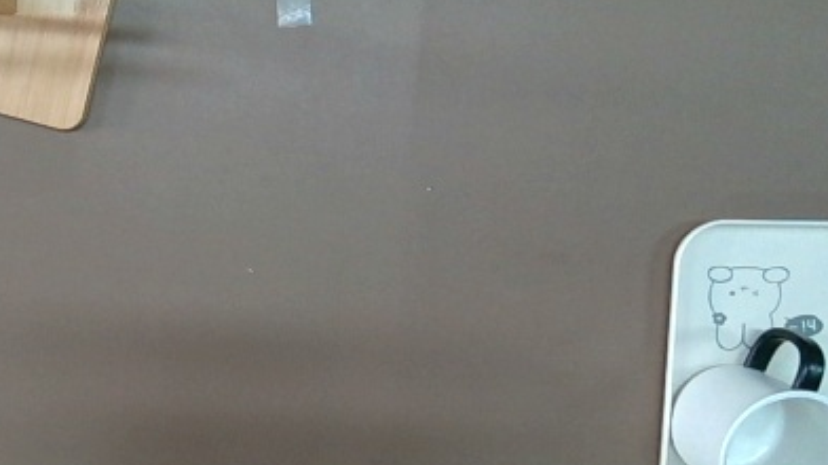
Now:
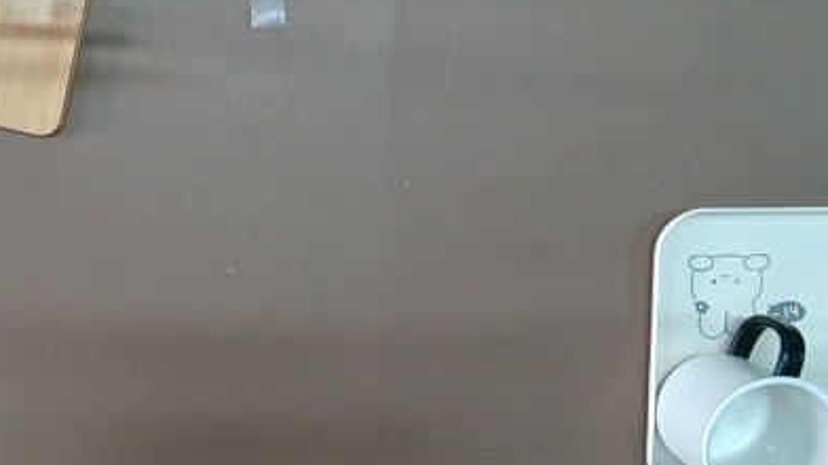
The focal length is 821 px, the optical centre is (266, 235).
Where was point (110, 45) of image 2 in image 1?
[134, 40]
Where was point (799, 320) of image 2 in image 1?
[817, 333]
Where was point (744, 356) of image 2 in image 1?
[761, 368]
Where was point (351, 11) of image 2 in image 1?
[378, 13]
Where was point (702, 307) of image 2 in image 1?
[720, 319]
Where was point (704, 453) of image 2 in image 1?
[720, 464]
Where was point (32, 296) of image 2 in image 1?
[50, 291]
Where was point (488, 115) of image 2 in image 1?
[512, 120]
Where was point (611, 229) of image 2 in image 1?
[631, 238]
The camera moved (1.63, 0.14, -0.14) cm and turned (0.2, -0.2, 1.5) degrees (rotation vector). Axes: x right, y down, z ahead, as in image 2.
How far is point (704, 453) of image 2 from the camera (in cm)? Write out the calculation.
In image 1: (720, 464)
Lens distortion: small
Without the rotation = (720, 464) rotated by (-0.2, 0.2, -1.5) degrees = (730, 456)
Shift in x = 730 - 704 = 26 px
Pixels from centre = 730 - 266 = 464 px
Depth = (focal length * move right - pixels from centre * move ahead) / shift = (821 * 1.63 - 464 * (-0.14)) / 26 = (1338.23 - (-64.96)) / 26 = 1403.19 / 26 = 54.0 cm
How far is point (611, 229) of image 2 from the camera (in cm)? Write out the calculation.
In image 1: (631, 238)
Lens distortion: small
Without the rotation = (631, 238) rotated by (-0.2, 0.2, -1.5) degrees = (634, 231)
Shift in x = 634 - 611 = 23 px
Pixels from centre = 634 - 266 = 368 px
Depth = (focal length * move right - pixels from centre * move ahead) / shift = (821 * 1.63 - 368 * (-0.14)) / 23 = (1338.23 - (-51.52)) / 23 = 1389.75 / 23 = 60.4 cm
